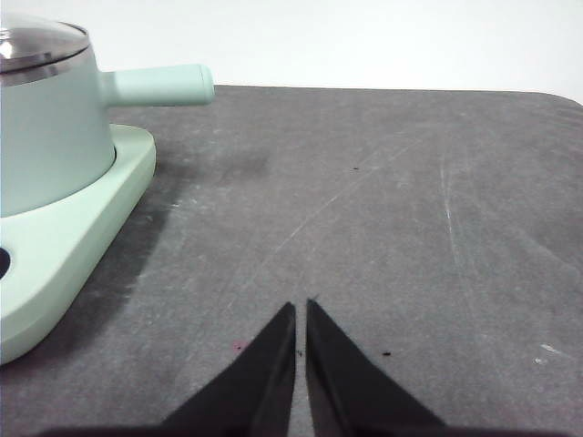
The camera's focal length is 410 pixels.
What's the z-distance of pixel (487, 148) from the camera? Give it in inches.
19.8 inches
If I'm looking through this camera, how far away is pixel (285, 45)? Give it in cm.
66.1 centimetres
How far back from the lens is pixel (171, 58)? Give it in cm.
67.4 centimetres
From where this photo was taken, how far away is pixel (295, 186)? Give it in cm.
41.7 centimetres
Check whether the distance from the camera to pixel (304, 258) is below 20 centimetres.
no
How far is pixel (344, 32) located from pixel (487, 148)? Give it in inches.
11.7 inches
